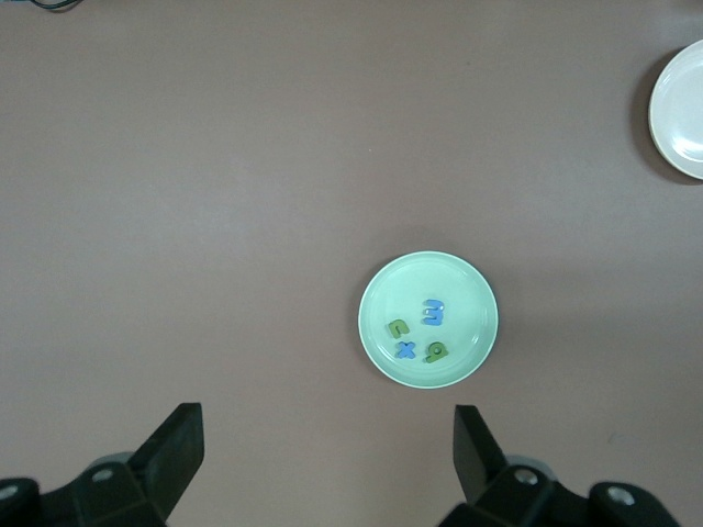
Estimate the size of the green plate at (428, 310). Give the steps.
Physical span ≈ 20.0 cm
Edge pixels: (358, 320), (498, 320)
Apparent span = 498 − 358 = 140 px
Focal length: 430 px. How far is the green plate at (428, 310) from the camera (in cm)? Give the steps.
Distance from the camera = focal length × physical span / apparent span = 430 × 20.0 / 140 = 61.4 cm
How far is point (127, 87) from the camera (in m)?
0.62
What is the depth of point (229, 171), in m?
0.63
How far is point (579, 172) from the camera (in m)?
0.62
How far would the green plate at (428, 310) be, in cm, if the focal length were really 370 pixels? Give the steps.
Distance from the camera = focal length × physical span / apparent span = 370 × 20.0 / 140 = 52.9 cm
